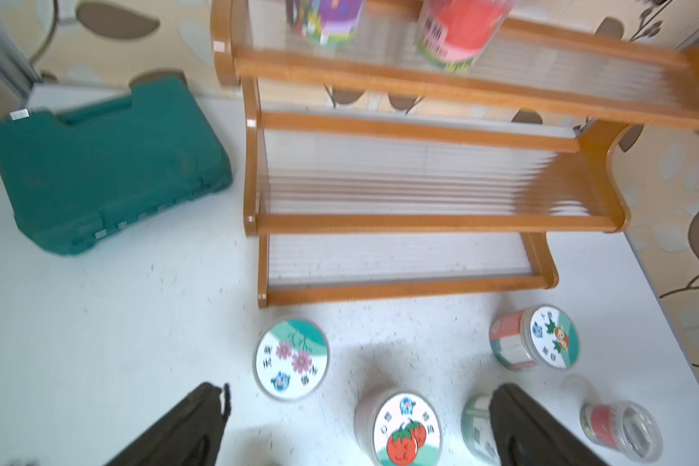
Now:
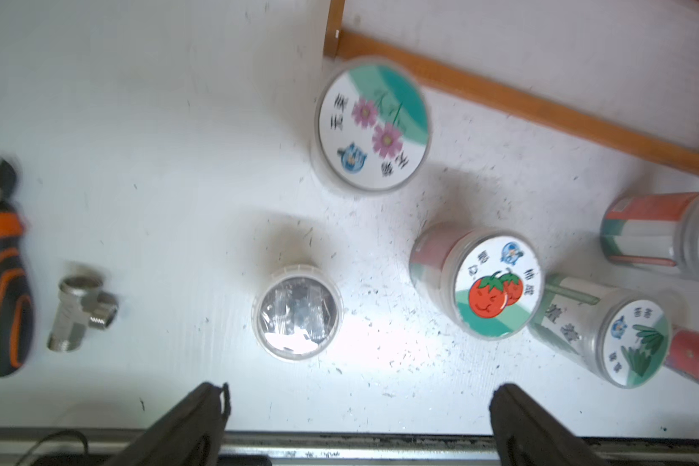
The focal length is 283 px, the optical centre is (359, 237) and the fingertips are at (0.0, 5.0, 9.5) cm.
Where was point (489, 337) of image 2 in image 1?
out of view
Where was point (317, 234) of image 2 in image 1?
[276, 435]
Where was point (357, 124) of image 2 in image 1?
[280, 359]
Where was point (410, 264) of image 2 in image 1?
[355, 433]
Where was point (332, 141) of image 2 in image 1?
[266, 376]
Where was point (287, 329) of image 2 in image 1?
out of view
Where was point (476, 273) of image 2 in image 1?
[387, 431]
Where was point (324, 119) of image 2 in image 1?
[259, 364]
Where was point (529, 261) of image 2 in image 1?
[422, 406]
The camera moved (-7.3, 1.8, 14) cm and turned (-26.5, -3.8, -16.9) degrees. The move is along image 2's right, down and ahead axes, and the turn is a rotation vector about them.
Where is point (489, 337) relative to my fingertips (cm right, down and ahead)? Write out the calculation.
Match in image 1: out of view, so can't triangulate
Depth ≈ 22.3 cm
Right of the camera ≈ 10.2 cm
Down from the camera ≈ 7.4 cm
From the fingertips = (right, down, depth) − fingertips = (10.2, 7.4, 22.3) − (0.0, 5.0, 9.5) = (10.2, 2.4, 12.8) cm
Would closing now pinch that exact spot? no
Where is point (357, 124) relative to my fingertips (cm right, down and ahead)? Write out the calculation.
Match in image 1: (280, 359)
Lens distortion: small, but non-square pixels can throw off triangulation
Depth ≈ 18.6 cm
Right of the camera ≈ -0.1 cm
Down from the camera ≈ -6.9 cm
From the fingertips = (right, down, depth) − fingertips = (-0.1, -6.9, 18.6) − (0.0, 5.0, 9.5) = (-0.1, -11.9, 9.1) cm
Would closing now pinch that exact spot? no
